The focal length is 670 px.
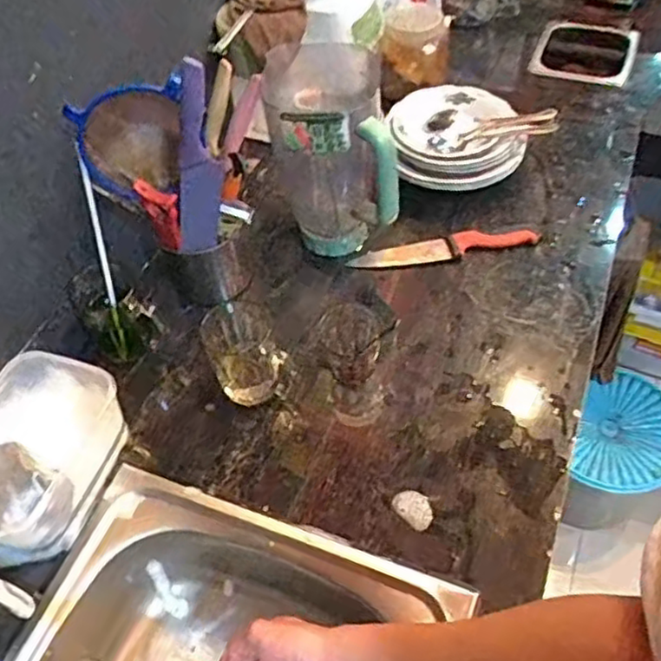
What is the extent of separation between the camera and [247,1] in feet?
3.152

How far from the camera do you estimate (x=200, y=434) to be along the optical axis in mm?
785

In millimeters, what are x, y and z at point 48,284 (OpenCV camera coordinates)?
(-320, -51, 758)

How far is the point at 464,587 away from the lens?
642mm

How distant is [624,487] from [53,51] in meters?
1.259

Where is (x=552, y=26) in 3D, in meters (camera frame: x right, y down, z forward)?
(0.406, -0.556, 1.250)

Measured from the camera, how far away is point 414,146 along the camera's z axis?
0.934 m

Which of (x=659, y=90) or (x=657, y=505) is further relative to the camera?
(x=657, y=505)

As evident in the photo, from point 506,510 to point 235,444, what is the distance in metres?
0.305

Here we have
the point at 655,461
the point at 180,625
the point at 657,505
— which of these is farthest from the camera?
the point at 657,505

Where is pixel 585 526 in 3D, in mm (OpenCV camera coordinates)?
(582, 450, 1540)

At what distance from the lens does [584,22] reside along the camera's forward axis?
1.245m

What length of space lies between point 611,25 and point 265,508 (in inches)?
42.40

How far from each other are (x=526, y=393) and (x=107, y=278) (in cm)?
51.4

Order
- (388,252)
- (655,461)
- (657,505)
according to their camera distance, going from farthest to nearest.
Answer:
1. (657,505)
2. (655,461)
3. (388,252)

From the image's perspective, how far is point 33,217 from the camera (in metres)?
0.717

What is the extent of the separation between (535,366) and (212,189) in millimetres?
427

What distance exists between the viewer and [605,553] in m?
1.507

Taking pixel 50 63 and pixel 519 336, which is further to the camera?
pixel 519 336

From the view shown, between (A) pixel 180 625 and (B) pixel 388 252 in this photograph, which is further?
(B) pixel 388 252

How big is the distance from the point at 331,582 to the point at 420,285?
15.55 inches

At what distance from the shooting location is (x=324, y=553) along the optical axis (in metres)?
0.670

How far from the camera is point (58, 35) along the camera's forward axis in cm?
68.7
